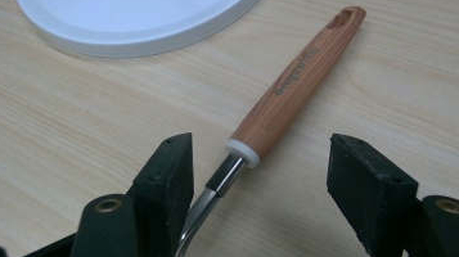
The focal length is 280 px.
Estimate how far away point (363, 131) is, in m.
0.151
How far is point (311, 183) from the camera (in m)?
0.141
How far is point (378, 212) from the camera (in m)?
0.072
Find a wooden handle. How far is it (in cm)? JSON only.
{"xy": [265, 124], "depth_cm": 13.3}
